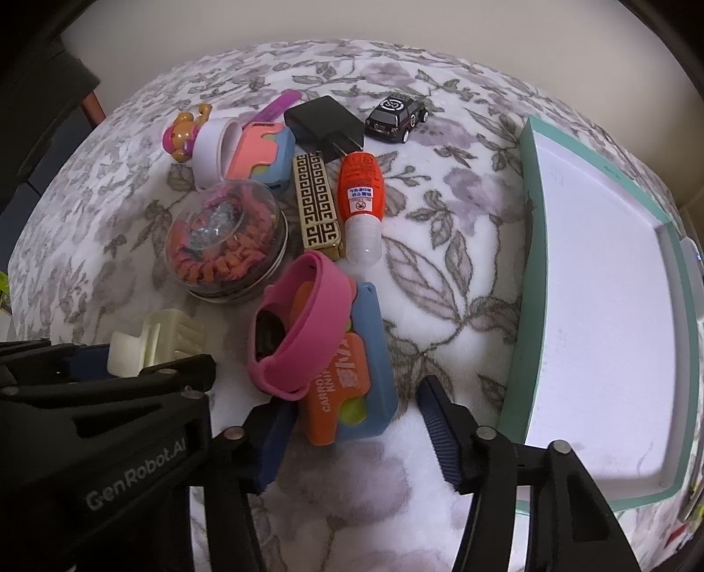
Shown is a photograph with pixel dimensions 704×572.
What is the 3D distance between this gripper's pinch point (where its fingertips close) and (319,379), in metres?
0.040

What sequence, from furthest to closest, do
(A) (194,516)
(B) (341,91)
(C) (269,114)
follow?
(B) (341,91), (C) (269,114), (A) (194,516)

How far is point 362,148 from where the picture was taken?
0.566 feet

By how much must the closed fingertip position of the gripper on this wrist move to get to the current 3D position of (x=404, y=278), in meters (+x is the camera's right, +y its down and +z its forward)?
(0.024, -0.053, 0.009)

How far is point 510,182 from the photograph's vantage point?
0.164 metres

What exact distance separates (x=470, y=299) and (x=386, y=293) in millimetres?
45

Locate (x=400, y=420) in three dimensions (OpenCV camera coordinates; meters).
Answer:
(0.020, 0.050, 0.115)

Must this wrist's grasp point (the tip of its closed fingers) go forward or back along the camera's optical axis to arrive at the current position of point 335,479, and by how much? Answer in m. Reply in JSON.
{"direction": "back", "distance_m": 0.024}

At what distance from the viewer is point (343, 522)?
98 millimetres

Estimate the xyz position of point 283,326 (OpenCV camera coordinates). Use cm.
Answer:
(-2.9, 0.6, 10.4)

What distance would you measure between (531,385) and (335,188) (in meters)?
0.154

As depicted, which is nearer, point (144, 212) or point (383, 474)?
point (383, 474)

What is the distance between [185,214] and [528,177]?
23.1cm

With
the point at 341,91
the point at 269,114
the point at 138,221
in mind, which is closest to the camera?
the point at 138,221

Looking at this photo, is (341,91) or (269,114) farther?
(341,91)

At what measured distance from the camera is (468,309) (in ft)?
0.434

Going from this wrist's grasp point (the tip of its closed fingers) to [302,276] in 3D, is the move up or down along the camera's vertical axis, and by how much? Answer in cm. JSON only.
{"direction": "up", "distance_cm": 5.0}

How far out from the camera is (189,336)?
0.366 feet

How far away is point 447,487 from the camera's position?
103 millimetres

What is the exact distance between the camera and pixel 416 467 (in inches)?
4.21

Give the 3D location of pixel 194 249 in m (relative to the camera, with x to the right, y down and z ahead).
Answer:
(-0.082, -0.030, 0.116)

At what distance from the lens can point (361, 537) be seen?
0.309 feet

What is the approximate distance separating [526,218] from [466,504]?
0.578 ft

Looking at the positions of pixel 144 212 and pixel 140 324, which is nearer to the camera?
pixel 140 324

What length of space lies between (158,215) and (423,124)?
231 millimetres

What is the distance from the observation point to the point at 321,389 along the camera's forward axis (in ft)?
0.308

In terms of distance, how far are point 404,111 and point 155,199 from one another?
0.700ft
